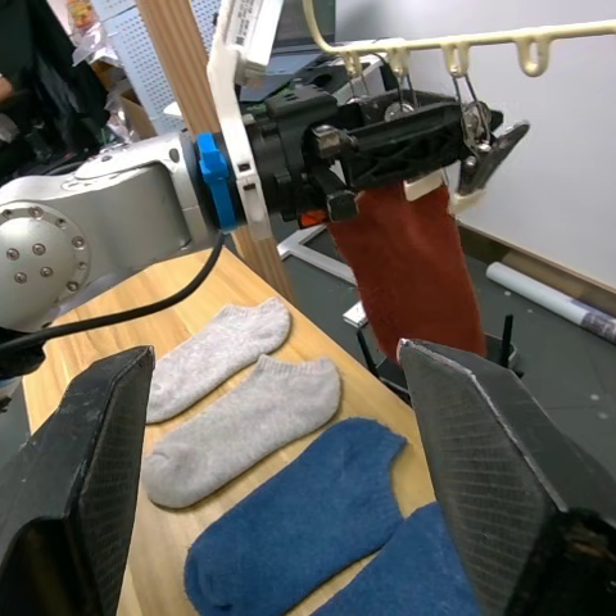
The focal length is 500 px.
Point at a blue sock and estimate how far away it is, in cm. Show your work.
Position in the image: (327, 510)
Opposite edges: (266, 483), (338, 570)
Size in pixels = √((338 - 266)² + (570 - 483)²) = 113 px
Real size ≈ 7.6 cm
Distance from the camera = focal length × real size / size in pixels = 500 × 7.6 / 113 = 33.6 cm
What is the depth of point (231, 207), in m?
0.225
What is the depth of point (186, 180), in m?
0.217
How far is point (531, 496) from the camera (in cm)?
6.1
